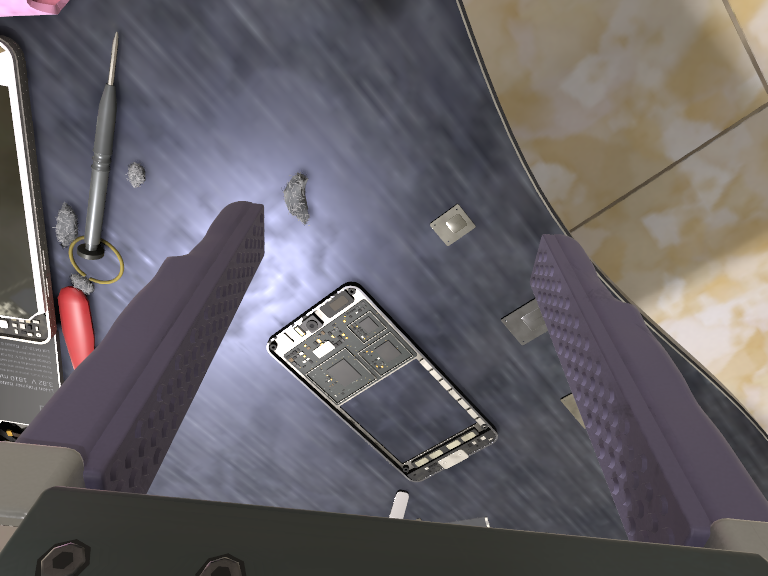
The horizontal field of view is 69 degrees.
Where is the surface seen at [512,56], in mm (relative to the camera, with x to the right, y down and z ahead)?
(113, -204, 493)

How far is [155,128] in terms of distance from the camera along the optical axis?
0.834ft

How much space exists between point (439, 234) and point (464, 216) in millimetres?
15

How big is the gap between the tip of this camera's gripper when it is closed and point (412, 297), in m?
0.127

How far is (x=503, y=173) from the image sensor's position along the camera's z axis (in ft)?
0.849

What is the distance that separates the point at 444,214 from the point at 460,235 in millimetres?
14

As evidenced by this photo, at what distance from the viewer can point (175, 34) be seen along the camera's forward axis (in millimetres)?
234

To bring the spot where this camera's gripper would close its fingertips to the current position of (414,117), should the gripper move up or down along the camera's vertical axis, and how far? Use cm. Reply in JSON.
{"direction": "up", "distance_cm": 6.2}

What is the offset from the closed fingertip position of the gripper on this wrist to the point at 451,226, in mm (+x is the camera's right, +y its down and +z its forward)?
(28, -17, 103)

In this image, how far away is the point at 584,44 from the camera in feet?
1.594

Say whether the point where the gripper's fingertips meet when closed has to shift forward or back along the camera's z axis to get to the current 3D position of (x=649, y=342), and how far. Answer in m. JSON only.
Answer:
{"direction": "back", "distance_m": 0.051}

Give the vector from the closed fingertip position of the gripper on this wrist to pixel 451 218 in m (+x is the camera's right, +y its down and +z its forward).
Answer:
(0.027, -0.020, 0.101)

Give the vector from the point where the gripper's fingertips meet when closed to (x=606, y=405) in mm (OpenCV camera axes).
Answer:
(38, 36, -59)

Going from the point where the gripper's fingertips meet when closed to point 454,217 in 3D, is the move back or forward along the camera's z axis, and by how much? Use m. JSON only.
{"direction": "forward", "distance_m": 0.101}

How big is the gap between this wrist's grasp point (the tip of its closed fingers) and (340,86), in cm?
10.8

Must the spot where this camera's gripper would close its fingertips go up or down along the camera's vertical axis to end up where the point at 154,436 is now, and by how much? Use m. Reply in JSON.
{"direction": "down", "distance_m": 0.038}

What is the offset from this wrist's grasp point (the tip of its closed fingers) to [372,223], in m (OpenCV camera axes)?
(-0.011, -0.018, 0.106)

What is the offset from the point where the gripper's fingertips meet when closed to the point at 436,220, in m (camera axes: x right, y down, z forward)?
(0.020, -0.019, 0.102)

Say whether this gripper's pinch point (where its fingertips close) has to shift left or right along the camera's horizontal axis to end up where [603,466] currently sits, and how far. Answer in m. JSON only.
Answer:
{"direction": "right", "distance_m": 0.037}

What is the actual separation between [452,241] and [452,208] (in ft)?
0.057
